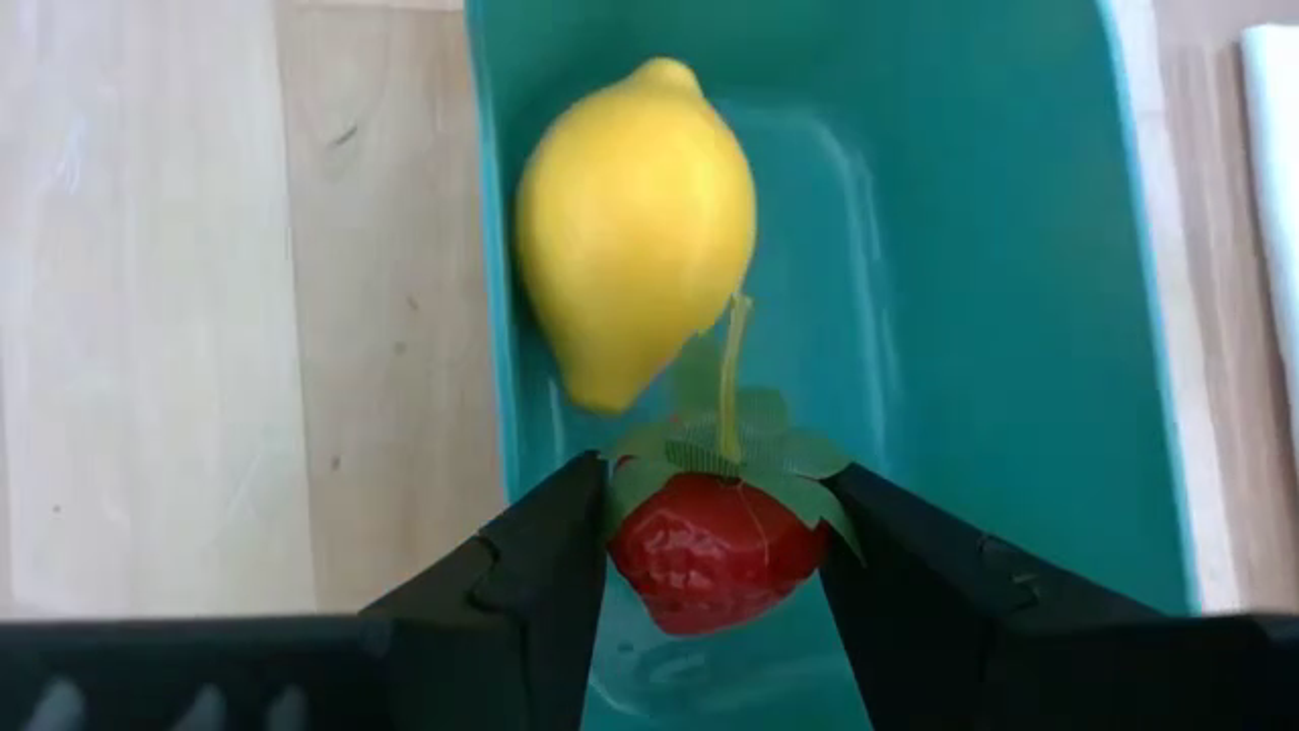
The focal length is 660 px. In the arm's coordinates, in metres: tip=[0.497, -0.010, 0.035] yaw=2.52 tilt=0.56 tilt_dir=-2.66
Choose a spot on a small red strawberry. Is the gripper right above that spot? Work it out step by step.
Small red strawberry: at (711, 565)
Where the gripper would land: (715, 486)
Error right in the picture ~ -0.011 m
Error up in the picture ~ -0.009 m
Picture right, in the arm's axes = (cos(yaw), sin(yaw)) = (cos(2.52), sin(2.52)) = (-0.813, 0.582)
Picture up, in the arm's axes = (-sin(yaw), cos(yaw)) = (-0.582, -0.813)
Move = error right * picture right + error up * picture up = -0.011 * (-0.813, 0.582) + (-0.009) * (-0.582, -0.813) = (0.014, 0.001) m
Goal = tip + move = (0.497, -0.010) + (0.014, 0.001) = (0.511, -0.009) m
Distance to move = sqrt(0.014**2 + 0.001**2) = 0.014 m
Lined up (within 0.02 m)? 0.014 < 0.02, so yes
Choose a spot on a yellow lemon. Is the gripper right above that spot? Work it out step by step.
Yellow lemon: at (634, 224)
Where the gripper would land: (715, 486)
Error right in the picture ~ -0.016 m
Error up in the picture ~ 0.041 m
Picture right, in the arm's axes = (cos(yaw), sin(yaw)) = (cos(2.52), sin(2.52)) = (-0.813, 0.582)
Picture up, in the arm's axes = (-sin(yaw), cos(yaw)) = (-0.582, -0.813)
Move = error right * picture right + error up * picture up = -0.016 * (-0.813, 0.582) + 0.041 * (-0.582, -0.813) = (-0.011, -0.043) m
Goal = tip + move = (0.497, -0.010) + (-0.011, -0.043) = (0.486, -0.053) m
Distance to move = sqrt((-0.011)**2 + (-0.043)**2) = 0.044 m
Lined up (within 0.02 m)? 0.044 >= 0.02, so no
